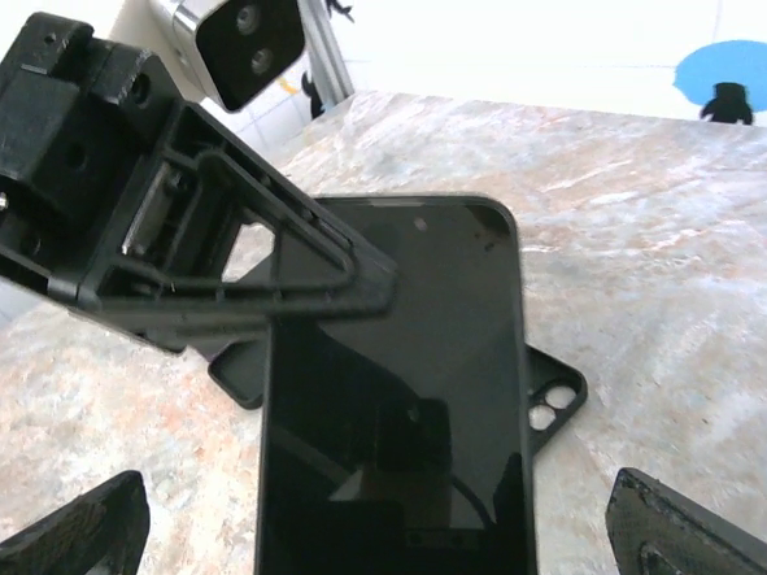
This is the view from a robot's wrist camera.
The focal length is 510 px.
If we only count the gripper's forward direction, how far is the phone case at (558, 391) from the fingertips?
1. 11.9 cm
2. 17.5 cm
2
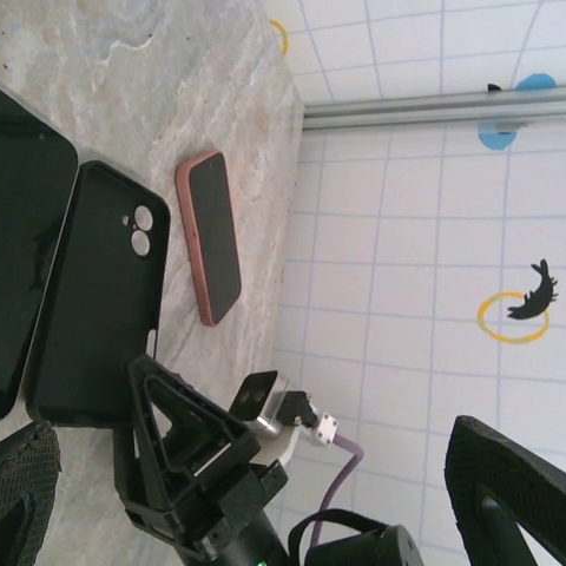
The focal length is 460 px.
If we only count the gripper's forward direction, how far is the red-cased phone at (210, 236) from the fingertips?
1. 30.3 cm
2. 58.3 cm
1
